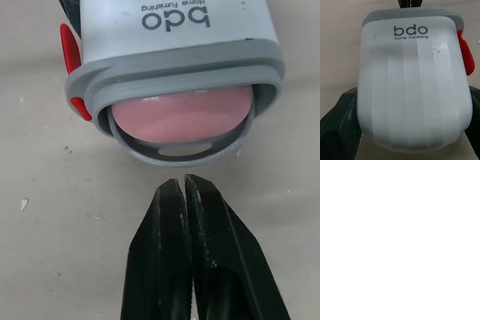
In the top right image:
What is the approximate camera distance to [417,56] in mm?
68

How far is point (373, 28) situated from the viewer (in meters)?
0.079

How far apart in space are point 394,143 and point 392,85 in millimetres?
27

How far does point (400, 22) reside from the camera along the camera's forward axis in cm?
7.8

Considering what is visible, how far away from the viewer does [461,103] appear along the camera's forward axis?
6.1 centimetres

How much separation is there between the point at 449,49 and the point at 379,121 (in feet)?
0.171

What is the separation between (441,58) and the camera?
6.8 cm

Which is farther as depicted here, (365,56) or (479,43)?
(479,43)

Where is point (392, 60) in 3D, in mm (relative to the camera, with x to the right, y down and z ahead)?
(-4, -10, 69)

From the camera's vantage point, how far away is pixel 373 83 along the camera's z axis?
6.6 centimetres

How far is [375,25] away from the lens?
79mm

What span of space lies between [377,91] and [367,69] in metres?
0.014

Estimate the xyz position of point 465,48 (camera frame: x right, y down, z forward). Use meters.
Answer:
(0.044, -0.021, 0.087)

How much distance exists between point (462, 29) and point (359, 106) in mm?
87

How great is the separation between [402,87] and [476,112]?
4.2cm

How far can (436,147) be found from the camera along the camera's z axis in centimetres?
6.1

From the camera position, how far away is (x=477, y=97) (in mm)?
69

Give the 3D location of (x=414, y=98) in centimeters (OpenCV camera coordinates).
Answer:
(0.7, 0.9, 6.2)

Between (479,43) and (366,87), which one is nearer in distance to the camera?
(366,87)

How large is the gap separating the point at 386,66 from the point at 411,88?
0.018 m

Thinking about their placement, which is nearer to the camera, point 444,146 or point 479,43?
point 444,146
